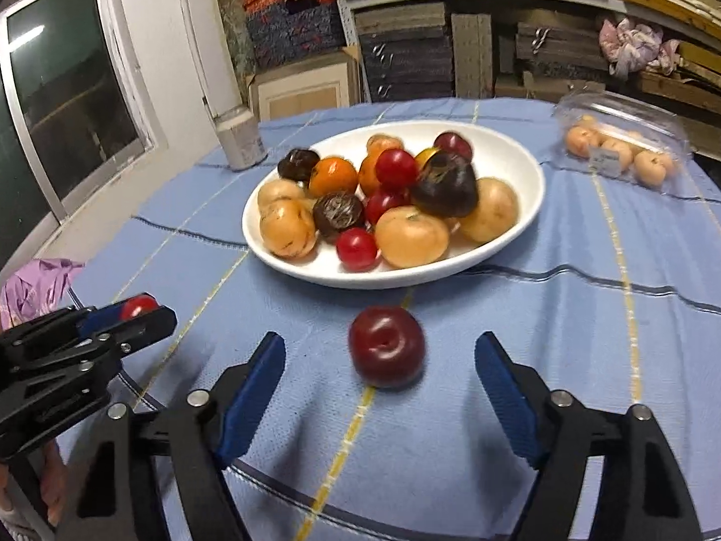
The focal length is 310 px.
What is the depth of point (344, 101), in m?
1.203
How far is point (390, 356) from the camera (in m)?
0.131
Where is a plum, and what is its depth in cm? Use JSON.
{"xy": [386, 346], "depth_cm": 13.3}
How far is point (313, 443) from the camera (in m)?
0.133
